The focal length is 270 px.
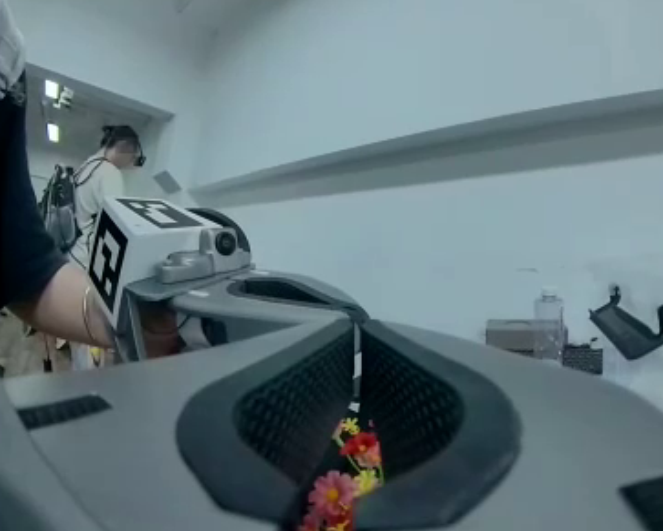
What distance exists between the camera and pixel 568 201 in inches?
25.01

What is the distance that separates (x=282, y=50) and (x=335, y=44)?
473mm

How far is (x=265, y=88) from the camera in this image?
54.64 inches

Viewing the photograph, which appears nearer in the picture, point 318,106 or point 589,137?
point 589,137

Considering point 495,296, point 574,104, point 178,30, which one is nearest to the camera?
point 574,104

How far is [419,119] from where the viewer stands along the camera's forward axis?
796 mm

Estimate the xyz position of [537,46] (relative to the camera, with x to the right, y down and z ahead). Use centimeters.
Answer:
(61.8, -61.5, 51.0)

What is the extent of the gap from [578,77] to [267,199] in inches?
60.74

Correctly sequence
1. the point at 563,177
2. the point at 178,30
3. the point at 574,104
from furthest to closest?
1. the point at 178,30
2. the point at 563,177
3. the point at 574,104

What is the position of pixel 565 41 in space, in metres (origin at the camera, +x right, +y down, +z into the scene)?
(0.687, -0.610, 0.455)

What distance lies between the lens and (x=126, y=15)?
4.648 ft

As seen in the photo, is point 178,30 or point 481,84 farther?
point 178,30

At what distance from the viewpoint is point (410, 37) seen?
2.558ft

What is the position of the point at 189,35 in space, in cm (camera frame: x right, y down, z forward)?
(-138.2, -196.8, 180.8)

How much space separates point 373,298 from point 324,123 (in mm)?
777

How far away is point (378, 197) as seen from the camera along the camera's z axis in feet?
3.538

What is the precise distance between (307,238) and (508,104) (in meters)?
1.039

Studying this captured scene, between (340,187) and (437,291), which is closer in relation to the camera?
(437,291)

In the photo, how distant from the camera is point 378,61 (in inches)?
34.66

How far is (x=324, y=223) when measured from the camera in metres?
1.287

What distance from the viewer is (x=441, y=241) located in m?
0.926

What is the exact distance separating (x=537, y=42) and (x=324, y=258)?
118.9 centimetres

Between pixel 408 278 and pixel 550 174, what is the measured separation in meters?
0.611
